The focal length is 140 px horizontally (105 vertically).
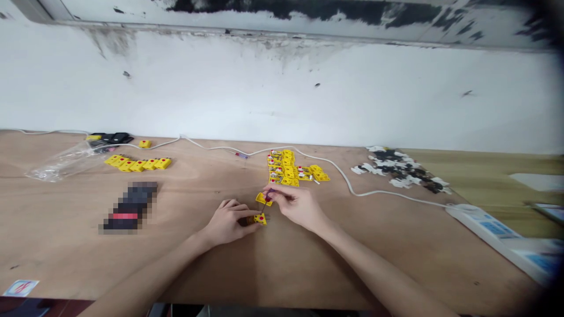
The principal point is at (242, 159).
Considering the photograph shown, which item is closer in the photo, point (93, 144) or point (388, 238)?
point (388, 238)

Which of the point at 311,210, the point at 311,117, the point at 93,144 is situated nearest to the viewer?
the point at 311,210

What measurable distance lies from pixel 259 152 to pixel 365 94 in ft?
1.348

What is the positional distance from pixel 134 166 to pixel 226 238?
17.11 inches

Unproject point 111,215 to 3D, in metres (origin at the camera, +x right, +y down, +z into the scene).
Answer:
(-0.340, 0.194, 0.361)

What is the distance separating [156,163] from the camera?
499 millimetres

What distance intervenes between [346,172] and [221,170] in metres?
0.457

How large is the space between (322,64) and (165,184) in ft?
2.126

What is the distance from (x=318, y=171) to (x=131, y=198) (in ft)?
1.968

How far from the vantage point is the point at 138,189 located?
40.9 cm

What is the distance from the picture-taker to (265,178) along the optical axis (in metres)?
0.473

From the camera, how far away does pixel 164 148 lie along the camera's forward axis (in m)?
0.592

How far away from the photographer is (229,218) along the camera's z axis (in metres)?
0.316

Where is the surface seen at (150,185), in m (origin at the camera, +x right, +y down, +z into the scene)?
(-0.292, 0.109, 0.440)

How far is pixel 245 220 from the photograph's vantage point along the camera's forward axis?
1.203 ft

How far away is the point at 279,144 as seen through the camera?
0.618m

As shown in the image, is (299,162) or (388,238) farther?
(299,162)

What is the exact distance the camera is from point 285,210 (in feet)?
0.874

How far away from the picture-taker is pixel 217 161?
21.03 inches

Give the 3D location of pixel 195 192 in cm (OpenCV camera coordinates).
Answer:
(-15.0, 13.8, 43.8)

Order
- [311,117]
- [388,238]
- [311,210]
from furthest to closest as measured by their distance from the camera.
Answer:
[311,117], [388,238], [311,210]

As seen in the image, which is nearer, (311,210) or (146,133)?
(311,210)

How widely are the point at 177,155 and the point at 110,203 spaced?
0.275m
